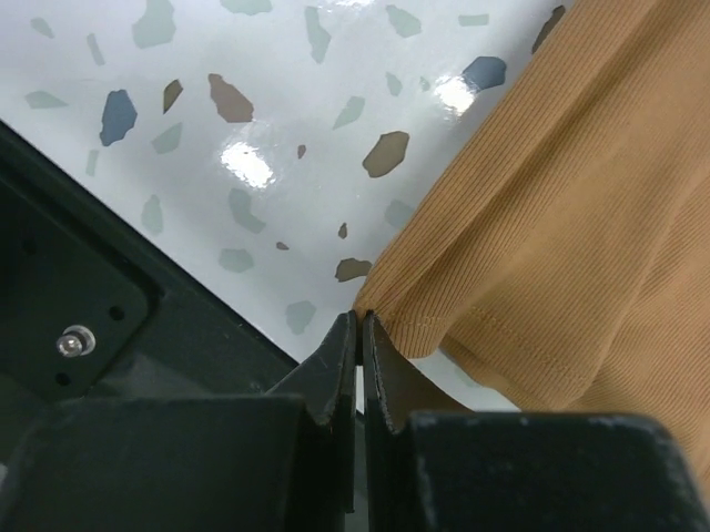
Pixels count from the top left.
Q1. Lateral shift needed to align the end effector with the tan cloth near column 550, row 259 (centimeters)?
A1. Around 7.2 cm to the right.

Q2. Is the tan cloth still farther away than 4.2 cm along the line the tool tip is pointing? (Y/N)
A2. N

